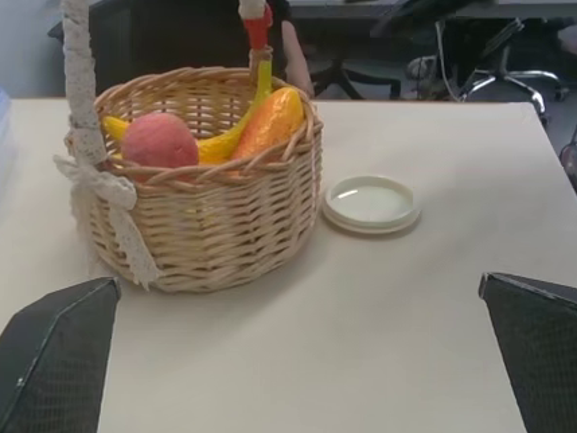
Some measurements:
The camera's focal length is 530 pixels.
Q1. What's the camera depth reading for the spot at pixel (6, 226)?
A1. Roughly 48.5 cm

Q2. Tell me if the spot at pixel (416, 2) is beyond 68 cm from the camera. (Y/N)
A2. N

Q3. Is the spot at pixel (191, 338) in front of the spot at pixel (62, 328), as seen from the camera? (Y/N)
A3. N

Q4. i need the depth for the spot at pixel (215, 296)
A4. Roughly 38.1 cm

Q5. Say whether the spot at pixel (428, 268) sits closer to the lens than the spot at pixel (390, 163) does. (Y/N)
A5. Y

